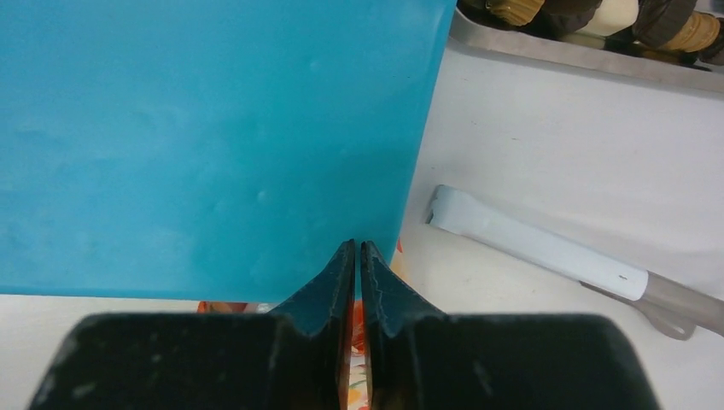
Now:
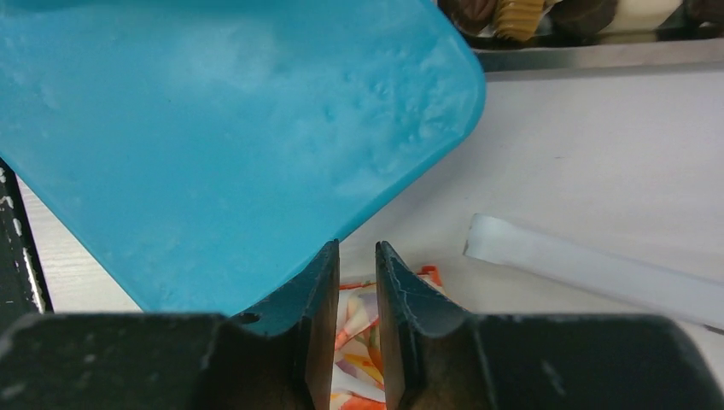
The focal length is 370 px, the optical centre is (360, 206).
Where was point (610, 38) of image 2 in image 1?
[575, 38]
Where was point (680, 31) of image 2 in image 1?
[620, 44]
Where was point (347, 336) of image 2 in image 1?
hidden
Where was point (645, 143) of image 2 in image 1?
[577, 136]
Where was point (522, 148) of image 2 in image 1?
[489, 127]
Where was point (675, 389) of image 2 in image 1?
on the gripper
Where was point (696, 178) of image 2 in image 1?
[601, 170]
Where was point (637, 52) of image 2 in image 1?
[594, 56]
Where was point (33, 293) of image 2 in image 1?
out of view
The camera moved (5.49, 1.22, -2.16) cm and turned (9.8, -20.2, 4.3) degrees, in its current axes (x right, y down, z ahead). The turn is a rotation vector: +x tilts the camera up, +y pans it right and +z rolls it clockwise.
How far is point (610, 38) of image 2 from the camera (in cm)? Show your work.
Same point in image 1: (575, 38)
Lens distortion: small
Without the rotation = (575, 38) rotated by (-9.8, 20.2, -4.3) degrees = (759, 45)
Parallax in x = 759 - 610 = 149 px
Pixels from centre = 759 - 360 = 399 px
Depth = (focal length * move right - pixels from centre * move ahead) / parallax = (370 * 5.49 - 399 * (-2.16)) / 149 = (2031.3 - (-861.84)) / 149 = 2893.14 / 149 = 19.4 cm
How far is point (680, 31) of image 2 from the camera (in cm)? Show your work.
Same point in image 1: (620, 44)
Lens distortion: small
Without the rotation = (620, 44) rotated by (-9.8, 20.2, -4.3) degrees = (837, 37)
Parallax in x = 837 - 680 = 157 px
Pixels from centre = 837 - 360 = 477 px
Depth = (focal length * move right - pixels from centre * move ahead) / parallax = (370 * 5.49 - 477 * (-2.16)) / 157 = (2031.3 - (-1030.32)) / 157 = 3061.62 / 157 = 19.5 cm
